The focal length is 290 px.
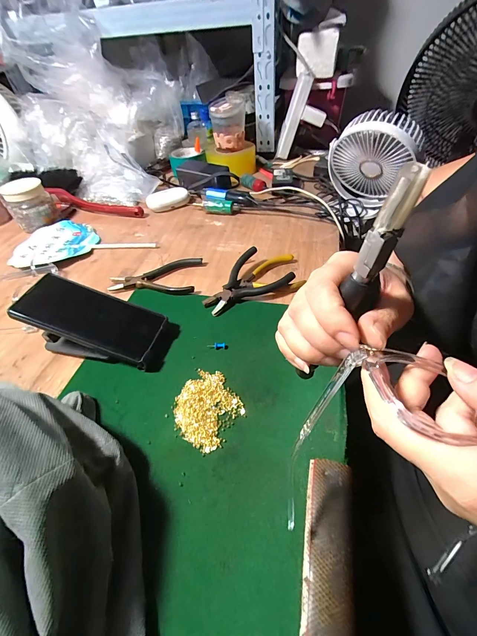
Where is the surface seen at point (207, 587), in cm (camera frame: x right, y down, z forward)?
(-2.3, 19.9, 21.3)

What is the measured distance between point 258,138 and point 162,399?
28.17 inches

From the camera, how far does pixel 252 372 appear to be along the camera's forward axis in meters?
0.334

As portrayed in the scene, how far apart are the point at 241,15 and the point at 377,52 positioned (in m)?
0.469

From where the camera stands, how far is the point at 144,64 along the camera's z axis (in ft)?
2.575

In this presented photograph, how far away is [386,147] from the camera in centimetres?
45.2

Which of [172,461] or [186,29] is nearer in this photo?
[172,461]

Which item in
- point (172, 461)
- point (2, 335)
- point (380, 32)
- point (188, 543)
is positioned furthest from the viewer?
point (380, 32)

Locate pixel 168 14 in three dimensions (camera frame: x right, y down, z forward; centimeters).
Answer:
(-14.9, -64.1, 61.0)

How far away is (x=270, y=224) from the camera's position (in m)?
0.558

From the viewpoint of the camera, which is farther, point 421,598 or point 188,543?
point 421,598

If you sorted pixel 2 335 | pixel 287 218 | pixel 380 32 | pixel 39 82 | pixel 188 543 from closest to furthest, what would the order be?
pixel 188 543
pixel 2 335
pixel 287 218
pixel 39 82
pixel 380 32

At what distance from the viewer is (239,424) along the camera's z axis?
11.53 inches

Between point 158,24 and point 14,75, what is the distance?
0.487 metres

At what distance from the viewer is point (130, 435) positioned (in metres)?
0.296

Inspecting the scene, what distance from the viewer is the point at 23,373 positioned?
1.182 ft

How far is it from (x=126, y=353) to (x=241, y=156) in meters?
0.556

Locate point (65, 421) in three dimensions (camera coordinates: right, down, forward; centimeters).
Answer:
(-15.5, 9.2, 25.8)

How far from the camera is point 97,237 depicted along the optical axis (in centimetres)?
55.8

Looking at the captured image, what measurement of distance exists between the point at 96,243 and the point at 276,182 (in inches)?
15.47

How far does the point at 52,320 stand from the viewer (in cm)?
33.1

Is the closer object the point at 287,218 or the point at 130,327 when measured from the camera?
the point at 130,327

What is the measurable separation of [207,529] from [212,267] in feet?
1.154
